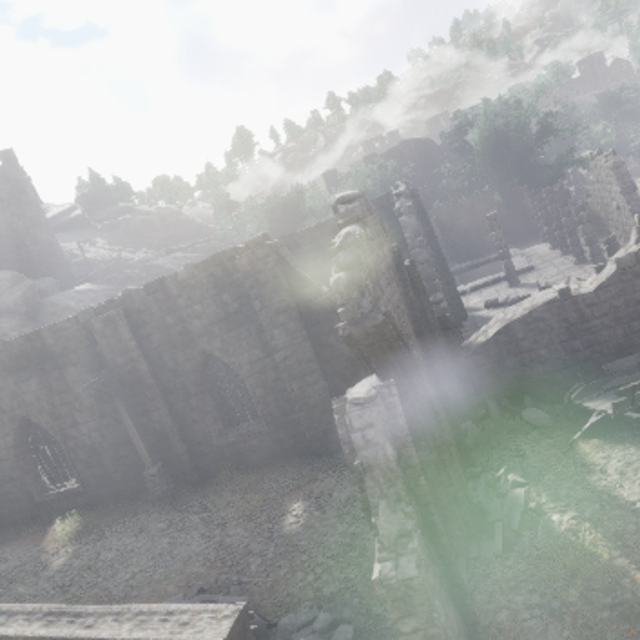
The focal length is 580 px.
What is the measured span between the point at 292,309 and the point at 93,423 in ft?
28.3

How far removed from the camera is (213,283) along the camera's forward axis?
19035mm

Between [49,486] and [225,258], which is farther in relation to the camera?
[49,486]

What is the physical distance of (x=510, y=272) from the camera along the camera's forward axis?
95.9 ft

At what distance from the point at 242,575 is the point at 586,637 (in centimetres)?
796

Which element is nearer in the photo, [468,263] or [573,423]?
[573,423]

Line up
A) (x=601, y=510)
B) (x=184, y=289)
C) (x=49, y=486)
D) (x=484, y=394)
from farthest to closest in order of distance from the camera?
(x=49, y=486) → (x=184, y=289) → (x=484, y=394) → (x=601, y=510)

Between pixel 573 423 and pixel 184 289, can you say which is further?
pixel 184 289

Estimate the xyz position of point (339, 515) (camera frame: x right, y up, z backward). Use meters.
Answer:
(0.58, -5.08, -15.08)

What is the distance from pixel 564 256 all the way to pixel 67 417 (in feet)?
84.7

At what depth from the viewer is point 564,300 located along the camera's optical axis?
16.8m

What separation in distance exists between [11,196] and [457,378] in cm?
4947

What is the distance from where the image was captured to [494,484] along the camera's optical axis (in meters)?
13.3

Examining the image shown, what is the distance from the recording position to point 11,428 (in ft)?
72.1

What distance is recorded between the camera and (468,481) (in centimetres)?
1369

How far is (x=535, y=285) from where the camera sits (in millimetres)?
27859

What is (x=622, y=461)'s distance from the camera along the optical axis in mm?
13022

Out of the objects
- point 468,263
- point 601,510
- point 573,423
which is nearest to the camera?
point 601,510

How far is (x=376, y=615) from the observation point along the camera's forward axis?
1147 cm

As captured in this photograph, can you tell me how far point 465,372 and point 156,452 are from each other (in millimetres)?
10966

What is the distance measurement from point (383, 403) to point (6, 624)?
29.2ft

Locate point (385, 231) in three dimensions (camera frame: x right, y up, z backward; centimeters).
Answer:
(166, 220, -1424)

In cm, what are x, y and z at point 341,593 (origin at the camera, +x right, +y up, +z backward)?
(51, -583, -1236)
